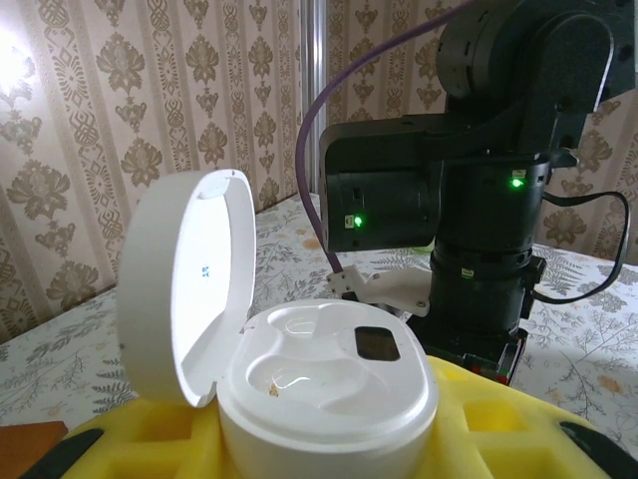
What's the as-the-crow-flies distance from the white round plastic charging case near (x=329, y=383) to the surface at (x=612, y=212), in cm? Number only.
76.8
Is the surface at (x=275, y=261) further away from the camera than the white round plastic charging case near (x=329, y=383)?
Yes.
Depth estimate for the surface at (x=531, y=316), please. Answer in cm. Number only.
50.3
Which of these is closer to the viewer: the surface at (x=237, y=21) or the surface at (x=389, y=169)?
surface at (x=389, y=169)
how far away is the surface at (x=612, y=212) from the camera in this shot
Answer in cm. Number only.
65.3
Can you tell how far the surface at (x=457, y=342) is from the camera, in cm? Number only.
23.1
